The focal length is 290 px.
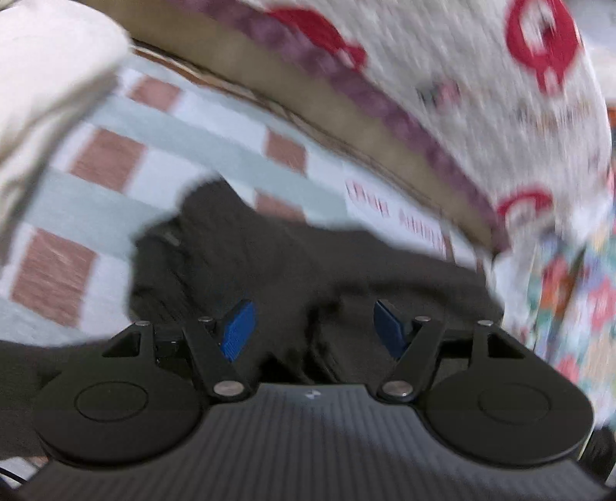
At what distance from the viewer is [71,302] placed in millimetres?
154

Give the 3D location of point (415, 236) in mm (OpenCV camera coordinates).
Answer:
(198, -5, 522)

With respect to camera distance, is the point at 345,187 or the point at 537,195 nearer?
the point at 345,187

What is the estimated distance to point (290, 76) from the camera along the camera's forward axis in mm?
402

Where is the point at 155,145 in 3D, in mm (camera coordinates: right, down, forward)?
(-171, -102, 270)

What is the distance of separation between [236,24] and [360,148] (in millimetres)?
315

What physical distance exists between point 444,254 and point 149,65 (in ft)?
2.13

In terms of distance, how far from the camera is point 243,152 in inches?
13.75

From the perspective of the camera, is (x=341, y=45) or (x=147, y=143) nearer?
(x=147, y=143)

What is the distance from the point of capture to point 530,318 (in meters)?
0.71

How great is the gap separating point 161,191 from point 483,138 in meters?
0.54

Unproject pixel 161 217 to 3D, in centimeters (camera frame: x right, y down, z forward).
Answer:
(-13.8, -2.0, 24.0)

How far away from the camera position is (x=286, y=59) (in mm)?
357

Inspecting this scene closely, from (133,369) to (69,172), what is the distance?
242 mm

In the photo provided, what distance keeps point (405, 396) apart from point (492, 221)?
73.3 cm

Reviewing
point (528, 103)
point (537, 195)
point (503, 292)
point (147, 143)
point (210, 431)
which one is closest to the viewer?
point (210, 431)

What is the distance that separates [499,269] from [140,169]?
0.93m

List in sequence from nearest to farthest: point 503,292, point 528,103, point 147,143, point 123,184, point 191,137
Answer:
1. point 123,184
2. point 147,143
3. point 191,137
4. point 528,103
5. point 503,292

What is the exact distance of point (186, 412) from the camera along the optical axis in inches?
1.97

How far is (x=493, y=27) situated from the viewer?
0.945ft

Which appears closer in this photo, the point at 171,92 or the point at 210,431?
the point at 210,431

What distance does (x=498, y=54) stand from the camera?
1.058 feet

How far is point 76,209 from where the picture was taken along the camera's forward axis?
0.609 feet
